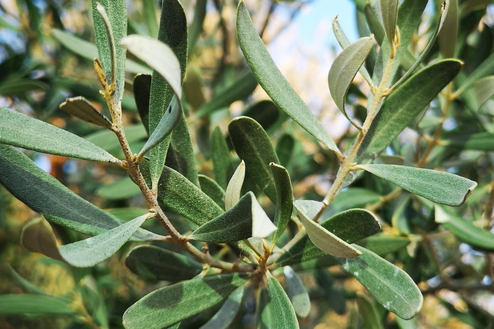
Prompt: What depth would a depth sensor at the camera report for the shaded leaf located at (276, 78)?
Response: 18.2 centimeters

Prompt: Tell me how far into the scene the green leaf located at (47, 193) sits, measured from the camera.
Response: 17.0 centimeters

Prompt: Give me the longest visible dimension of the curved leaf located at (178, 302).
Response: 3.6 centimeters

